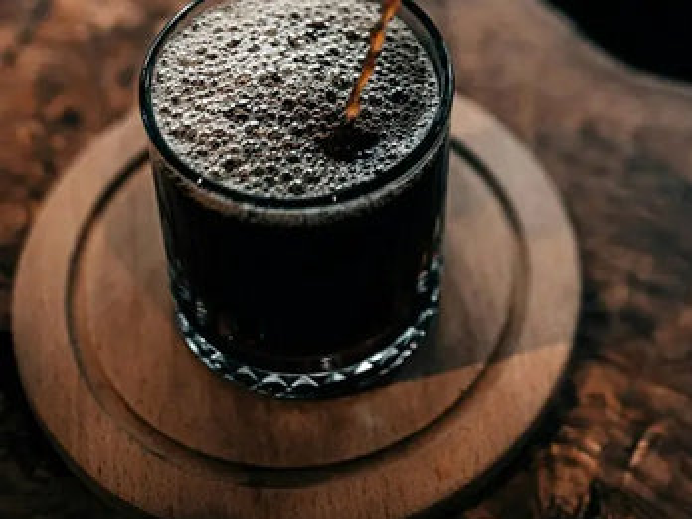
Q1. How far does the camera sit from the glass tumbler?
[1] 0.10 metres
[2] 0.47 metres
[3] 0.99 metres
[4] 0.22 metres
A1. 2

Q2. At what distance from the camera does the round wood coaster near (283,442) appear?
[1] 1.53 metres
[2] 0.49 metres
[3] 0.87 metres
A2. 2

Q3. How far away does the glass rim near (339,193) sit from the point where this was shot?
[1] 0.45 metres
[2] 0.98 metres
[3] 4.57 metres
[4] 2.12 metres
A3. 1

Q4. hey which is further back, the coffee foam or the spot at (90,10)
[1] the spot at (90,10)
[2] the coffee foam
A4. 1

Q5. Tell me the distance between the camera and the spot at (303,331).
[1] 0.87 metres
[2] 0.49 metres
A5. 2

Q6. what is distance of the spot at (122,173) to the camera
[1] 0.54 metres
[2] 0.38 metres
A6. 1

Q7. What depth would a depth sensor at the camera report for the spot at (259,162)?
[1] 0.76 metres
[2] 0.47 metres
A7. 2

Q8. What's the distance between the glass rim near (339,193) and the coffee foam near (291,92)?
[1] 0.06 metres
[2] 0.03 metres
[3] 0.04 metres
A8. 3

